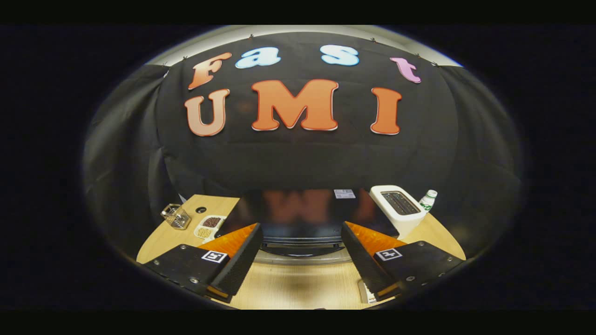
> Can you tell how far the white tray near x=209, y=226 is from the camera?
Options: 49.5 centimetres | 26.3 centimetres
49.5 centimetres
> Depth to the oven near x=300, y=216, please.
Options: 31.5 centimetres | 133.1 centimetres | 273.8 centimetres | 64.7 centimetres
31.5 centimetres
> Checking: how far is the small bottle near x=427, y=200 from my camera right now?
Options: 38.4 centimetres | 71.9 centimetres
38.4 centimetres
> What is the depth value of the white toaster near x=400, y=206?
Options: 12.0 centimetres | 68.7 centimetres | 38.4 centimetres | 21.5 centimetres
38.4 centimetres
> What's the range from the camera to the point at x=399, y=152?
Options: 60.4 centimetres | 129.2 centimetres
60.4 centimetres
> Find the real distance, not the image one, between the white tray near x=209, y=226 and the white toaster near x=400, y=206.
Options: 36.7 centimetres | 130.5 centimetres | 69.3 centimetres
69.3 centimetres
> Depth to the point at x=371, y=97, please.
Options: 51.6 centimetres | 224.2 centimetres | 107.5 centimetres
51.6 centimetres
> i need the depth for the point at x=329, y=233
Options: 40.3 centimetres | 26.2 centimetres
26.2 centimetres
